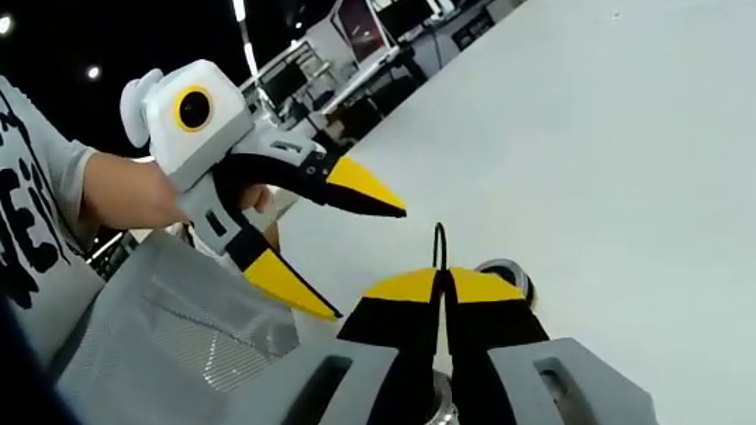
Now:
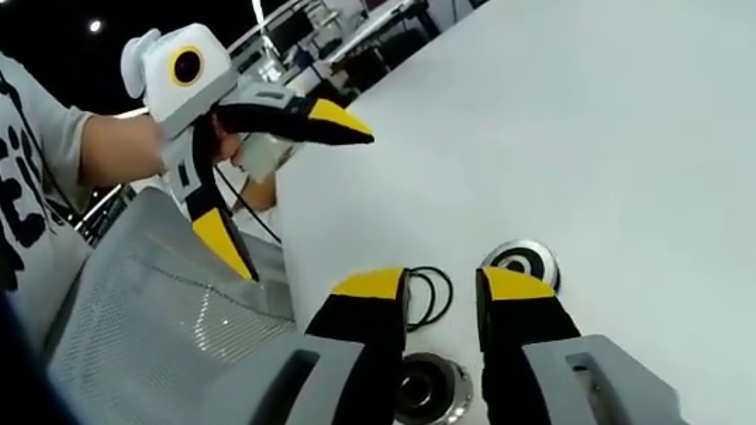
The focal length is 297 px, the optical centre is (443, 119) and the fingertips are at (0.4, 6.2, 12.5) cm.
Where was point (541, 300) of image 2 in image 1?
[508, 302]
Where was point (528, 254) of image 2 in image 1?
[503, 271]
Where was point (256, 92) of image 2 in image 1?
[273, 141]
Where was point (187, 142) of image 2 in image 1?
[210, 191]
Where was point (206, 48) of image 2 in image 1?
[214, 87]
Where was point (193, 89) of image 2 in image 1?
[204, 134]
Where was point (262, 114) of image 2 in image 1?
[278, 169]
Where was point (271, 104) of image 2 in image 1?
[286, 159]
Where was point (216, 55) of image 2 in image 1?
[226, 95]
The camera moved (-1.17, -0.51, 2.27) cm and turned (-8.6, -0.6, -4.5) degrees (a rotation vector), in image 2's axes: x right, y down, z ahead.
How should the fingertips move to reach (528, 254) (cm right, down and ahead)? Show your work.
In image 1: (503, 271)
Lens distortion: too large to triangulate
Depth by eye: about 13.5 cm
Right of the camera: about 4.3 cm
Down from the camera: about 6.8 cm
From the fingertips = (right, down, depth) - fingertips = (4.3, 6.8, 13.5) - (0.4, 6.2, 12.5) = (3.9, 0.6, 1.0) cm
Between the fingers? maybe
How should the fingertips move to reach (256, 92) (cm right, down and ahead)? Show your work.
In image 1: (273, 141)
Lens distortion: too large to triangulate
Depth by eye: about 20.3 cm
Right of the camera: about -14.9 cm
Down from the camera: about -2.2 cm
From the fingertips = (right, down, depth) - fingertips = (-14.9, -2.2, 20.3) - (0.4, 6.2, 12.5) = (-15.3, -8.4, 7.8) cm
Between the fingers? no
